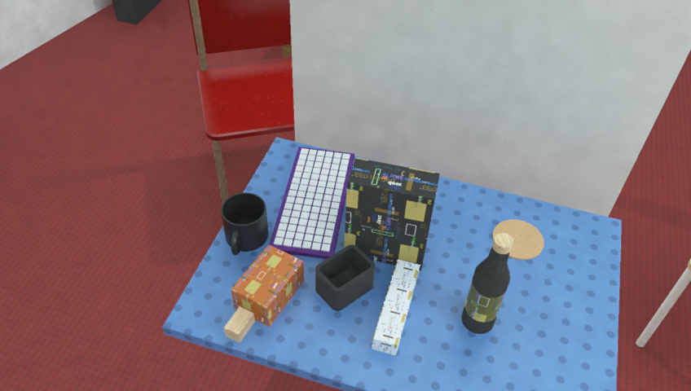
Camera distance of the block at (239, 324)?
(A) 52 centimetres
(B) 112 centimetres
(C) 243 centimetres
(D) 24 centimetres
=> (B)
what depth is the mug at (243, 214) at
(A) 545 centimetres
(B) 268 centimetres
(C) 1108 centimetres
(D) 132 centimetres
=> (D)
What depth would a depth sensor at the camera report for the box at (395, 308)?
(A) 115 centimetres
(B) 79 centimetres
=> (A)
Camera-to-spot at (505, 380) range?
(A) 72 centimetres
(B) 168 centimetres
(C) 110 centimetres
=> (C)
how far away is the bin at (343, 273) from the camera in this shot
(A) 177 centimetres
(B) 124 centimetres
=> (B)
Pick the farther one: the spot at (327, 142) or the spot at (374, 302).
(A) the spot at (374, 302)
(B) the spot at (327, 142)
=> (B)
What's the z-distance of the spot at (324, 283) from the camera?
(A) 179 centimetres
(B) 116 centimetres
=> (B)
